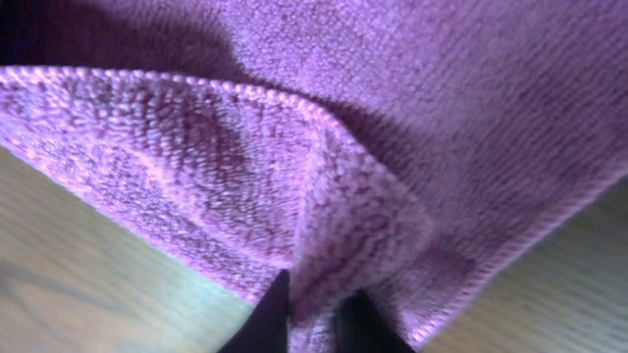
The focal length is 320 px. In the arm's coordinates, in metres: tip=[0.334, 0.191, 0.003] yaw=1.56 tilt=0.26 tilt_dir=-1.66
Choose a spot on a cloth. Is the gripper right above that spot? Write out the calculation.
Cloth: pixel (363, 141)
Going straight down, the gripper lands at: (310, 291)
Gap right in the picture ≈ 0.012 m
Gap up in the picture ≈ 0.045 m
Picture right, in the arm's axes = (cos(yaw), sin(yaw)) = (cos(1.56), sin(1.56)) = (0.011, 1.000)
Picture up, in the arm's axes = (-sin(yaw), cos(yaw)) = (-1.000, 0.011)
Move = gap right · picture right + gap up · picture up = 0.012 · (0.011, 1.000) + 0.045 · (-1.000, 0.011) = (-0.045, 0.012) m
Target = tip + move = (0.334, 0.191) + (-0.045, 0.012) = (0.289, 0.203) m
Length of the move = √((-0.045)² + 0.012²) = 0.047 m
Lined up (within 0.02 m)? 0.047 ≥ 0.02, so no
